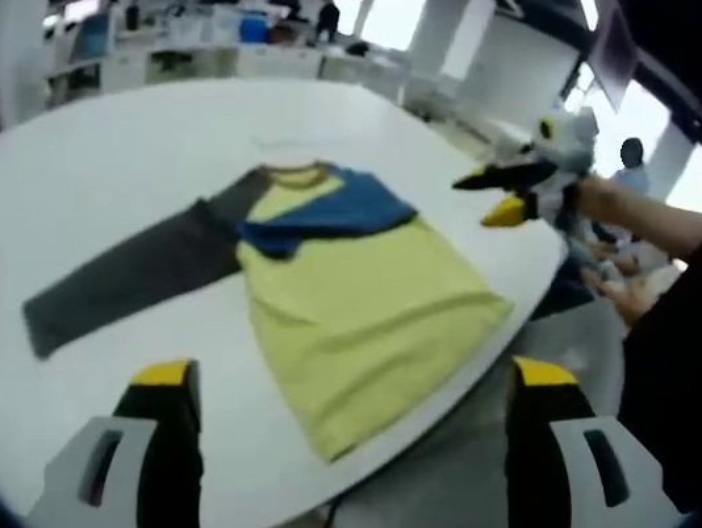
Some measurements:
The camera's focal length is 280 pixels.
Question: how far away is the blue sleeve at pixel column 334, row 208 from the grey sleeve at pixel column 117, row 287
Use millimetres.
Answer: ~344 millimetres

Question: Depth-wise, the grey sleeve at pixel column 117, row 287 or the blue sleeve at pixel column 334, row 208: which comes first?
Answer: The grey sleeve

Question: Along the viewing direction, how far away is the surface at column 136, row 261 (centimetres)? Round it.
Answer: ~27 centimetres

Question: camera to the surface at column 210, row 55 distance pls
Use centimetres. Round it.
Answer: ~307 centimetres

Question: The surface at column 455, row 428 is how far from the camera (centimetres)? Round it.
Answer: ~26 centimetres

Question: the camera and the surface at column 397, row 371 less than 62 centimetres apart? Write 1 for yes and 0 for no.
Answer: 1

